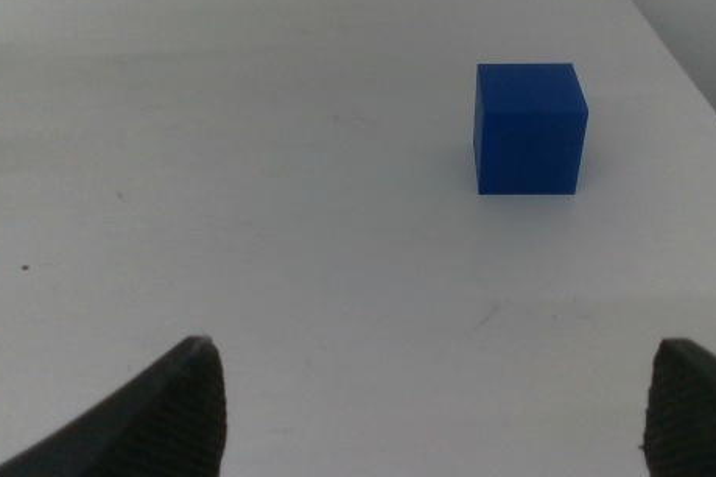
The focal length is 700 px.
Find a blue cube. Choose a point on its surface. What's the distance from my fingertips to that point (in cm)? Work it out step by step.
Where the fingertips would meet: pixel (441, 382), depth ≈ 11.9 cm
Blue cube: pixel (531, 109), depth ≈ 34.2 cm
Ahead = object depth - fingertip depth = 34.2 - 11.9 = 22.3 cm
Right of the fingertips ≈ 5.6 cm
Down from the fingertips ≈ -7.3 cm
Distance = √(ahead² + right² + down²) = √(22.3² + 5.6² + (-7.3)²) = 24.1 cm
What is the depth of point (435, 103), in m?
0.45
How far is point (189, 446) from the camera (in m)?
0.10
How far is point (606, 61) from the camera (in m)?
0.49
